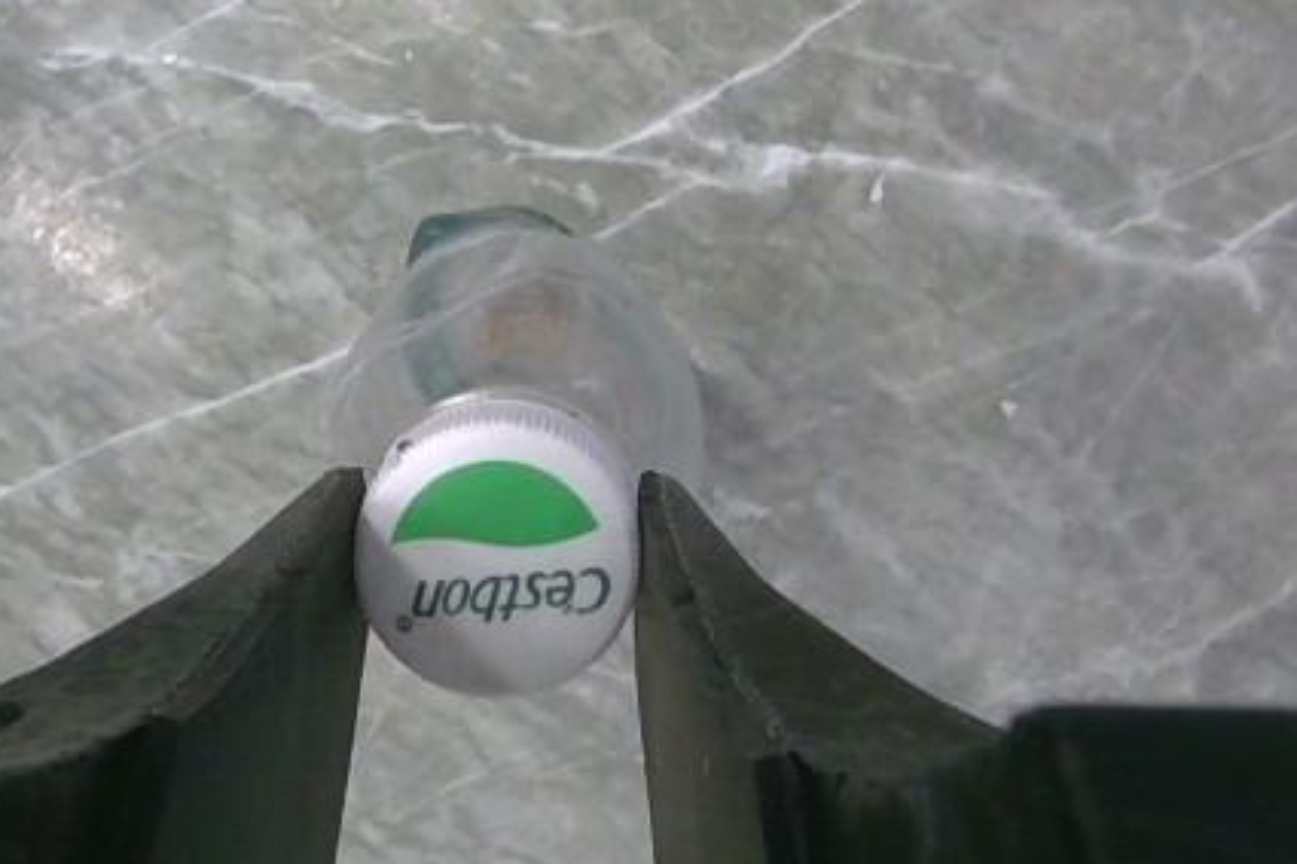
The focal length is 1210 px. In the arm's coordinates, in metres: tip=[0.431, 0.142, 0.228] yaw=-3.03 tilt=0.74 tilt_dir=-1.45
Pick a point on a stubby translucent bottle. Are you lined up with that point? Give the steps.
Stubby translucent bottle: pixel (489, 557)
Going straight down, the gripper lands at: (499, 502)
Error right in the picture ≈ 0.000 m
Error up in the picture ≈ -0.002 m
Picture right, in the arm's axes = (cos(yaw), sin(yaw)) = (cos(-3.03), sin(-3.03)) = (-0.994, -0.111)
Picture up, in the arm's axes = (-sin(yaw), cos(yaw)) = (0.111, -0.994)
Move = error right · picture right + error up · picture up = 0.000 · (-0.994, -0.111) + (-0.002) · (0.111, -0.994) = (0.000, 0.002) m
New position = tip + move = (0.431, 0.142) + (0.000, 0.002) = (0.431, 0.144) m
Distance to move = √(0.000² + 0.002²) = 0.002 m
Lined up (within 0.02 m)? 0.002 < 0.02, so yes
